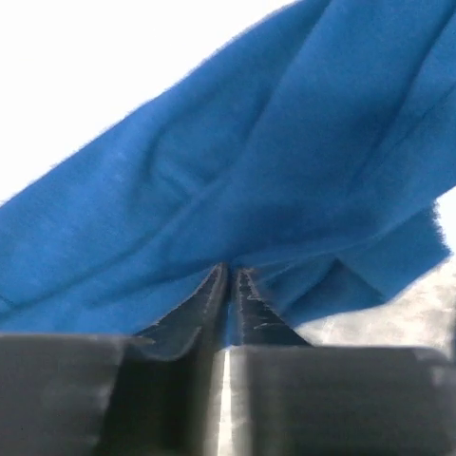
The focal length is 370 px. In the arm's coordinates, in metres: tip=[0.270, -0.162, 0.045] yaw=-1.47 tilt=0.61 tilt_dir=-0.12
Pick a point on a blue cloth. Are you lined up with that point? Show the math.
Blue cloth: pixel (298, 159)
Spot straight below the gripper: (225, 254)
Offset right in the picture ≈ 0.032 m
Offset up in the picture ≈ 0.043 m
Picture right, in the arm's axes = (cos(yaw), sin(yaw)) = (cos(-1.47), sin(-1.47)) = (0.101, -0.995)
Picture up, in the arm's axes = (-sin(yaw), cos(yaw)) = (0.995, 0.101)
Move = offset right · picture right + offset up · picture up = 0.032 · (0.101, -0.995) + 0.043 · (0.995, 0.101) = (0.046, -0.027) m
Goal = tip + move = (0.270, -0.162) + (0.046, -0.027) = (0.316, -0.189) m
Distance to move = √(0.046² + (-0.027)²) = 0.053 m
Lined up (within 0.02 m)? 0.053 ≥ 0.02, so no
